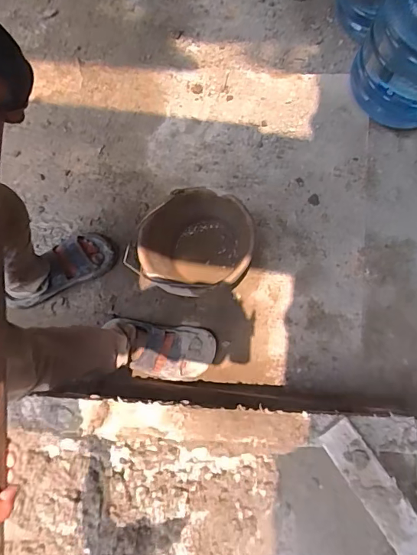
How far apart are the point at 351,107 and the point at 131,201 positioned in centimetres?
63.0

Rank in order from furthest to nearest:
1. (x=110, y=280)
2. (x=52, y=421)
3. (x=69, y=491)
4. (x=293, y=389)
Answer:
(x=110, y=280)
(x=293, y=389)
(x=69, y=491)
(x=52, y=421)

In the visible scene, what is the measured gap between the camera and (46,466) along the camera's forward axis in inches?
35.58

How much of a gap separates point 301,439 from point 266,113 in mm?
835

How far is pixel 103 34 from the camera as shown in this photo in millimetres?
1307

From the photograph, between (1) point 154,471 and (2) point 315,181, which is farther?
(2) point 315,181

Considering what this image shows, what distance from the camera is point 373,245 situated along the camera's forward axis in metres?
1.05

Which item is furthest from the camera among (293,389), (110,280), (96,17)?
(96,17)

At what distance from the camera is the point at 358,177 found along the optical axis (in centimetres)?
107.1

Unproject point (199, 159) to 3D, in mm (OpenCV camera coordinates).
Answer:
(-25, -321, 1143)

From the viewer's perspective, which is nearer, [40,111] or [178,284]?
[178,284]

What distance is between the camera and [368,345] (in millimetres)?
1017

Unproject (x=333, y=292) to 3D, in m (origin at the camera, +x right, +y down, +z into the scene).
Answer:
(0.308, 0.034, 1.052)

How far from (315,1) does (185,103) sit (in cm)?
50.5

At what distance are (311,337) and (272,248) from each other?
0.23 meters

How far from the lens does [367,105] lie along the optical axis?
102.9 centimetres

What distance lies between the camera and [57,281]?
1078 mm

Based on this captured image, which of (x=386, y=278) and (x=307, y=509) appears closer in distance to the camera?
(x=307, y=509)

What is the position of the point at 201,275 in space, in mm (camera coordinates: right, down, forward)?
(-14, -9, 1047)

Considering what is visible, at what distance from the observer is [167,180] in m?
1.14

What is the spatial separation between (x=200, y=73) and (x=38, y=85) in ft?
1.53

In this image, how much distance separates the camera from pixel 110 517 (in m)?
0.86

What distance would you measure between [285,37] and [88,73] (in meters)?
0.59
